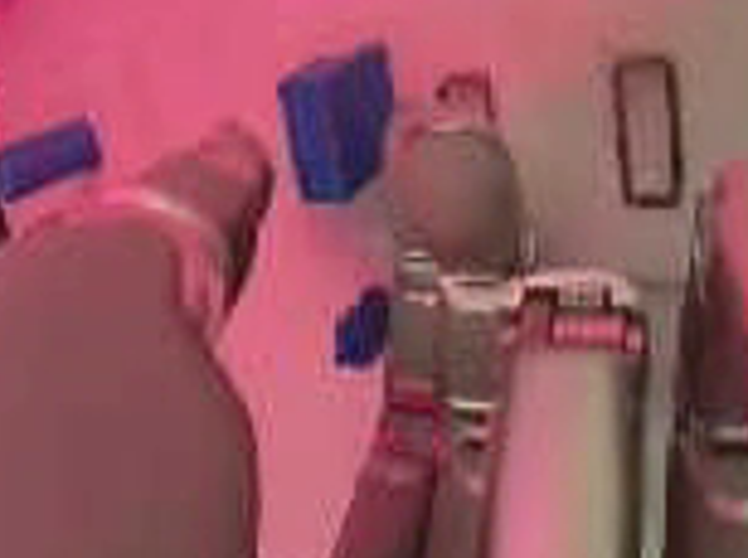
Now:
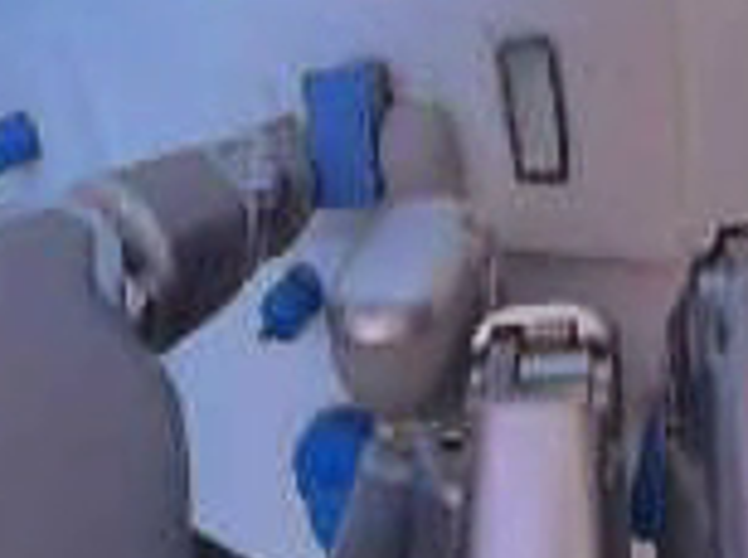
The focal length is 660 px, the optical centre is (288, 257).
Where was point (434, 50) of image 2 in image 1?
[542, 66]
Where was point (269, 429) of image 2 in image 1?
[335, 465]
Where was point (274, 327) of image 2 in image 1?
[346, 354]
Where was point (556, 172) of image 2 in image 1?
[667, 195]
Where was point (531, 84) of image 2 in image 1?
[646, 104]
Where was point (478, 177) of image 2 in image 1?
[583, 200]
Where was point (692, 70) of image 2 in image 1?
out of view
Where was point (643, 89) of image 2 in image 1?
out of view
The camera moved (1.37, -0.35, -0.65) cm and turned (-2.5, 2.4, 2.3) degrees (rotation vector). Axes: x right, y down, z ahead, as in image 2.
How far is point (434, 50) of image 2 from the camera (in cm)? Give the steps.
In image 1: (542, 66)
Lens distortion: too large to triangulate
Depth by eye ≈ 12.4 cm
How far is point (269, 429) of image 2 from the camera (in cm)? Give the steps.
In image 1: (335, 465)
Lens distortion: too large to triangulate
Depth by eye ≈ 23.4 cm
